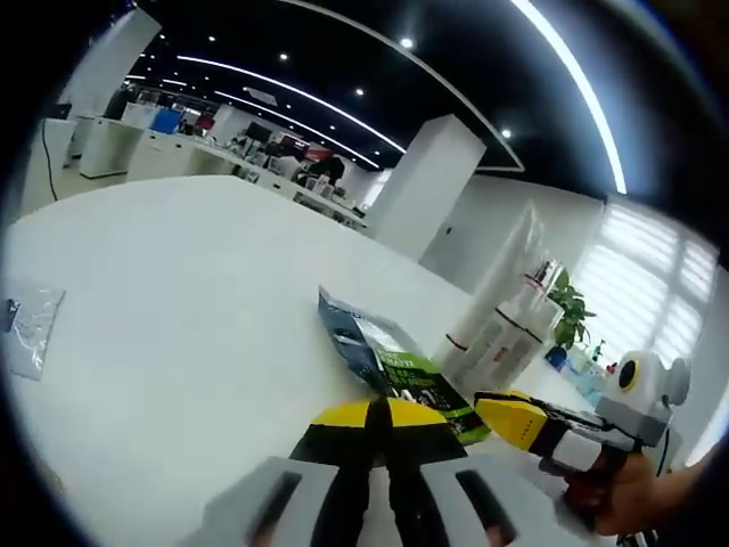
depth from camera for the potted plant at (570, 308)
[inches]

29.7 in

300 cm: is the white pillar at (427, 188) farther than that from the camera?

no

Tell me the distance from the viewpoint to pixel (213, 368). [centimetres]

9.2 cm

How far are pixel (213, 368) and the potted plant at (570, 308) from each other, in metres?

1.107 m

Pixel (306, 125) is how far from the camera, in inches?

174.0 in

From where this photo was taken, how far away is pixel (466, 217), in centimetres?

338.8 cm

